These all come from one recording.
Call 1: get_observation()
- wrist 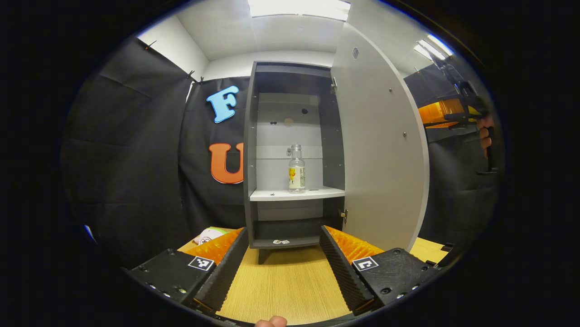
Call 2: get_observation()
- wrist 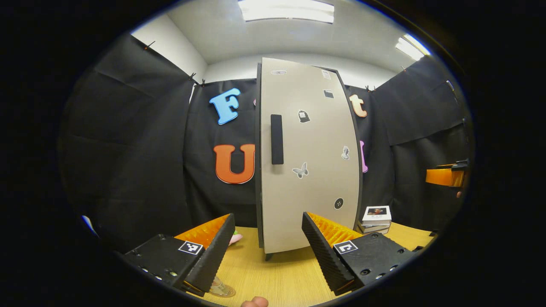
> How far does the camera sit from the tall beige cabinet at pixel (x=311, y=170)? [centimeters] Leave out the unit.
37.2
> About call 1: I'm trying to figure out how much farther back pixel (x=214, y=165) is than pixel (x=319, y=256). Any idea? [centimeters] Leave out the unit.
38.6
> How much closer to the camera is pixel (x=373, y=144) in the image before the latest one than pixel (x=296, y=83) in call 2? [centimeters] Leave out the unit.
8.8
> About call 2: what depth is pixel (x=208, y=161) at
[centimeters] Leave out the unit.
86.5
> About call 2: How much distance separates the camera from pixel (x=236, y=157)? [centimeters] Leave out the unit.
87.2
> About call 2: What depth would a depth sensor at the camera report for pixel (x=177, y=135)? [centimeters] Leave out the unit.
76.5
